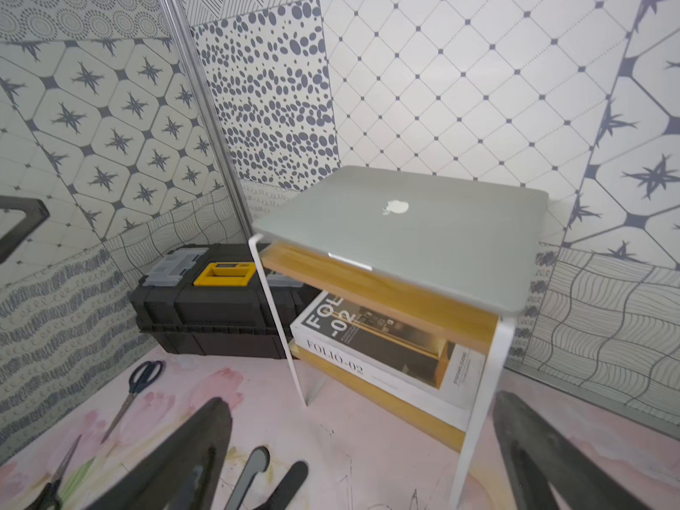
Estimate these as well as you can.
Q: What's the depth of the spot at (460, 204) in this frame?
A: Roughly 33.4 cm.
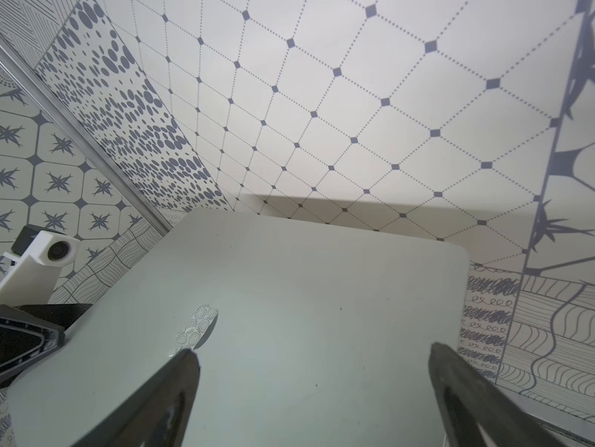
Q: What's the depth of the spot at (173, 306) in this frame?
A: Roughly 26.3 cm.
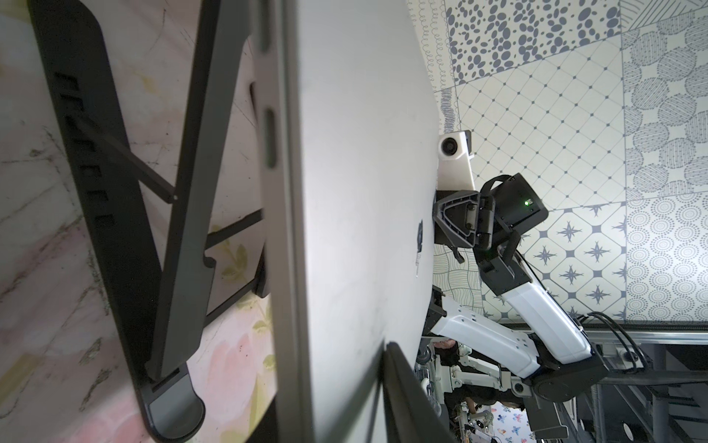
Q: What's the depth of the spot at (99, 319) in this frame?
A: Roughly 14.2 cm.
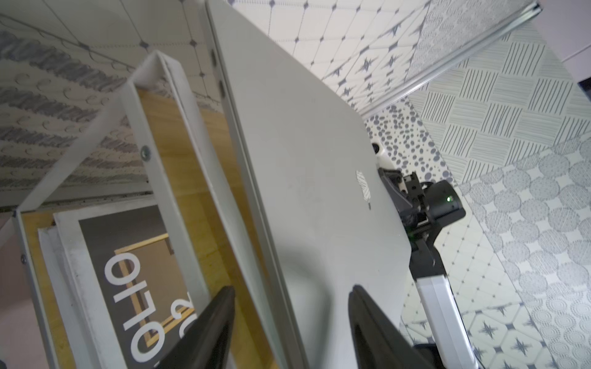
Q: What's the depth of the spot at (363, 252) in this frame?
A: Roughly 15.7 cm.
